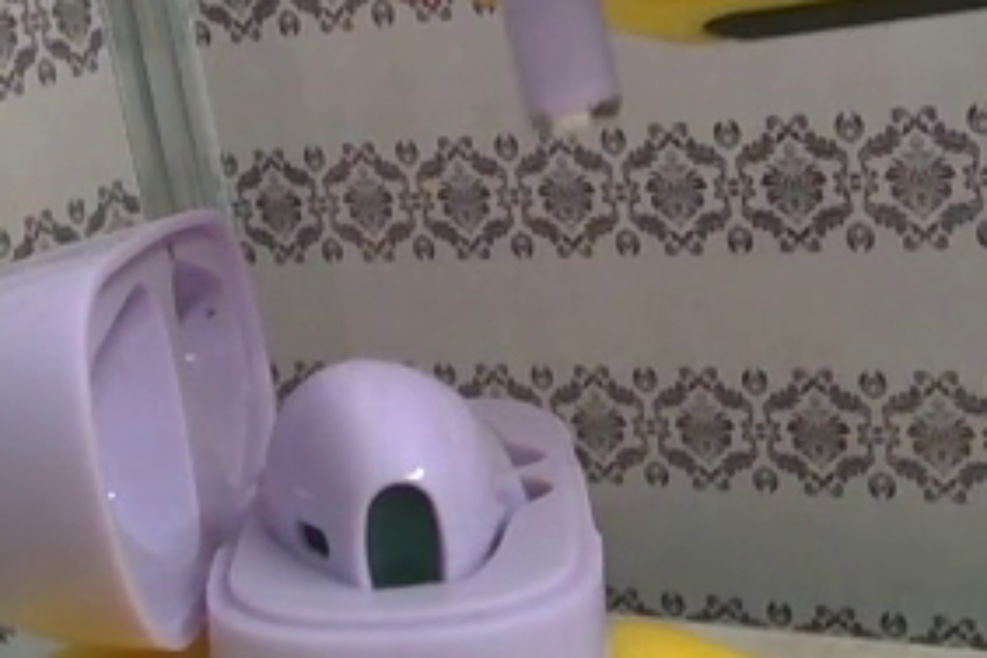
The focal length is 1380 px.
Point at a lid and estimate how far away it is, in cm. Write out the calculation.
Location: (85, 400)
Edges: (46, 257), (135, 646)
Size in the image = sqrt((135 - 46)^2 + (646 - 257)^2) = 399 px
Real size ≈ 2.1 cm
Depth = focal length * real size / size in the image = 1380 * 2.1 / 399 = 7.3 cm
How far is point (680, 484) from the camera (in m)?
0.75
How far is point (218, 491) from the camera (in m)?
0.08
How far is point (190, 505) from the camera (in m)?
0.08
